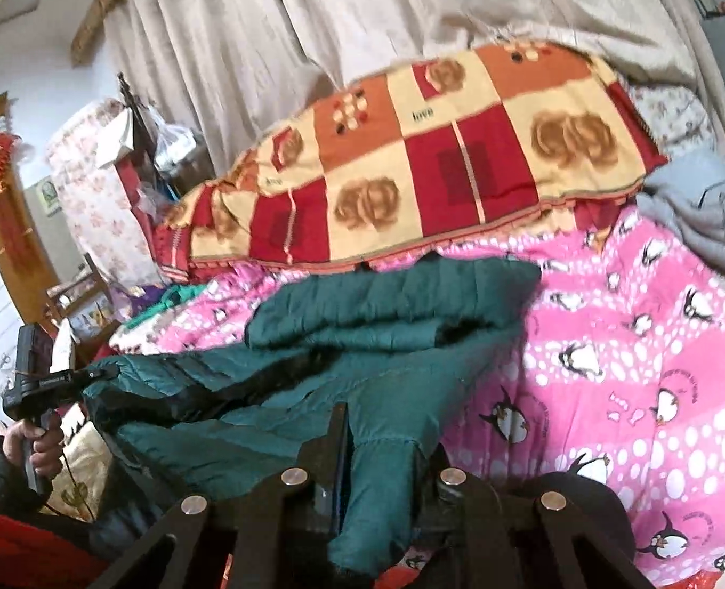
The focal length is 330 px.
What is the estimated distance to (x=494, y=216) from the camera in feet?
2.150

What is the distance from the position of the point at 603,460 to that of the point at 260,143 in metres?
1.290

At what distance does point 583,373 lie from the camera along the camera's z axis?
0.896 ft

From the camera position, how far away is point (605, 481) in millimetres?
182

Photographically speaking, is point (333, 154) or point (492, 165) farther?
point (333, 154)

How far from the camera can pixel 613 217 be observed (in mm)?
472

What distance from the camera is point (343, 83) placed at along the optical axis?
3.141 feet

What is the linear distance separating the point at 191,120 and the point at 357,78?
0.945 meters

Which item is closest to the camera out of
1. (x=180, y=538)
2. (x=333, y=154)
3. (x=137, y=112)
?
(x=180, y=538)

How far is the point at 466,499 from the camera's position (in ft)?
0.205

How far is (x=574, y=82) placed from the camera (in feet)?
1.662

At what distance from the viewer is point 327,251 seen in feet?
2.962

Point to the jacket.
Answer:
[362, 346]

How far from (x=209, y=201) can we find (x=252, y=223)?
189mm

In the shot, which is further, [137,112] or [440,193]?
[137,112]

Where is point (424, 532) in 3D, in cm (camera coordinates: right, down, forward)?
(1.4, 5.2, 5.8)

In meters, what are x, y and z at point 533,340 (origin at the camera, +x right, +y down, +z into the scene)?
(0.202, 0.051, 0.347)

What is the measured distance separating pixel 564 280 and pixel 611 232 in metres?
0.160
